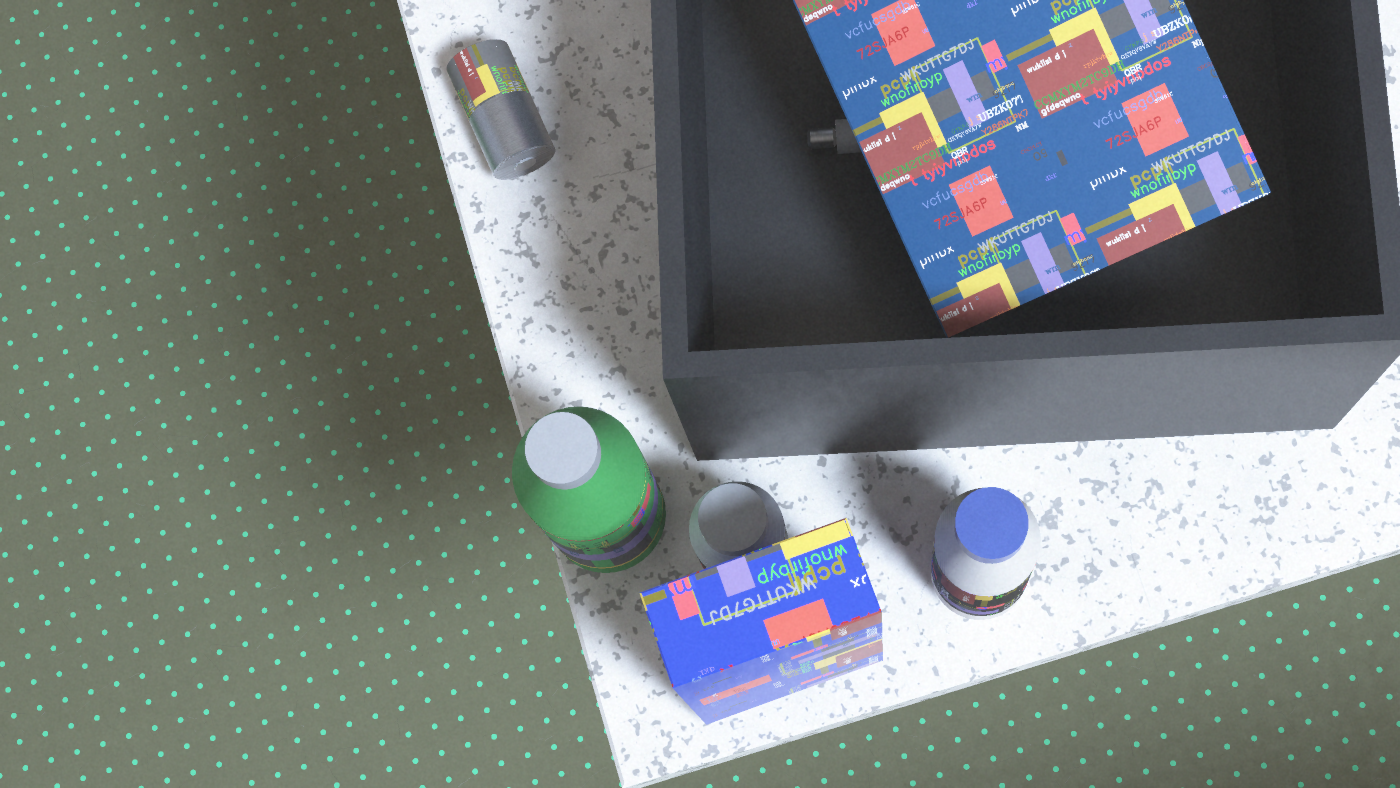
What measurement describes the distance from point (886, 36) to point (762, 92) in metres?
0.14

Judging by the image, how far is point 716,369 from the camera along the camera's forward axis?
93.0 centimetres

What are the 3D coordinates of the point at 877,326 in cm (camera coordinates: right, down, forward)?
(8.5, -3.2, 110.1)

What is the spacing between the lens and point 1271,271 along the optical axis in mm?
1091

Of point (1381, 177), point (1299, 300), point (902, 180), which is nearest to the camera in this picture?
point (1381, 177)

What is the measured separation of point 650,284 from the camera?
1.12 metres

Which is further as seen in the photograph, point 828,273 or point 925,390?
point 828,273

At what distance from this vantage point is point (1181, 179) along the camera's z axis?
3.183 feet

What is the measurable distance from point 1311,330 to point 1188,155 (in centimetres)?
10.0

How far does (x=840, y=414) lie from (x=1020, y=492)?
0.12 metres

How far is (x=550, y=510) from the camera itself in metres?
0.97

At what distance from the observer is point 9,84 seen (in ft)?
6.43

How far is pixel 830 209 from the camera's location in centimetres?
111.6

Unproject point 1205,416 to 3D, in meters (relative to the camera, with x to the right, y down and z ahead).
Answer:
(0.229, 0.010, 1.039)

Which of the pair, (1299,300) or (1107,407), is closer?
(1107,407)

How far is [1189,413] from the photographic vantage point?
3.383 ft

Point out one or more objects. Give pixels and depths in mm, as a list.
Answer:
- box (767, 622): 903 mm

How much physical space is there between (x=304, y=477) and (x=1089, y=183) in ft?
3.34
